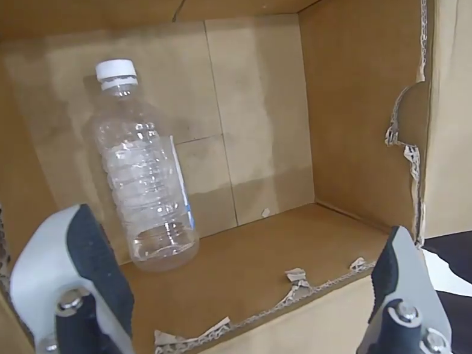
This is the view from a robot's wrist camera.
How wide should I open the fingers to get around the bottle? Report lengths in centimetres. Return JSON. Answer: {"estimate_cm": 6.2}
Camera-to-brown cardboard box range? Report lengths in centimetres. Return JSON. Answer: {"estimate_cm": 28.0}
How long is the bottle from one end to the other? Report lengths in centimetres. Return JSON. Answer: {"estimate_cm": 18.4}
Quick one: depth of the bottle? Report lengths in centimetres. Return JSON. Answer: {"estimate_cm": 24.0}
